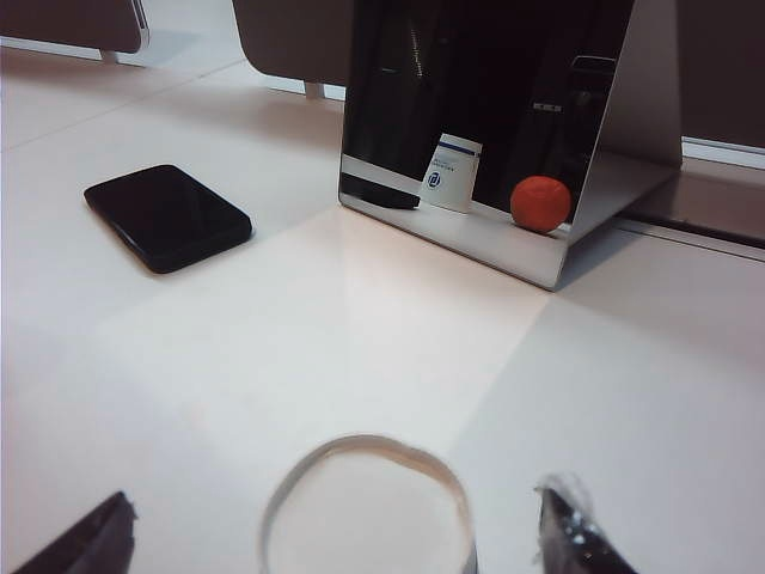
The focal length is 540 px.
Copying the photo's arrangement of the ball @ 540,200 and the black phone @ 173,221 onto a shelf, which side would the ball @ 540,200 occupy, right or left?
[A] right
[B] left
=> A
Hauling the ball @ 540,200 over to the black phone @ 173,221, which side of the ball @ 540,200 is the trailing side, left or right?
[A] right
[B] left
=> A
